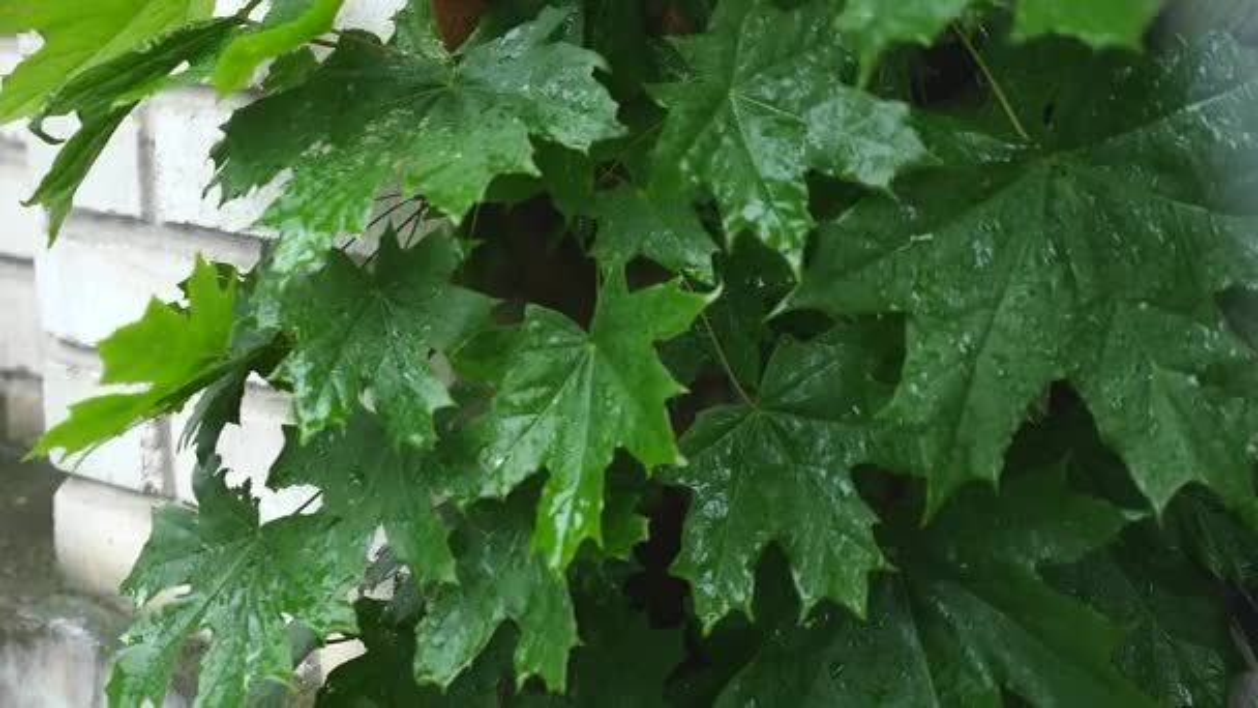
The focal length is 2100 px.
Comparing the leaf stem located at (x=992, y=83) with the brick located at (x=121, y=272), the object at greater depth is the brick.
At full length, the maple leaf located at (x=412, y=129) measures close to 0.149 metres.
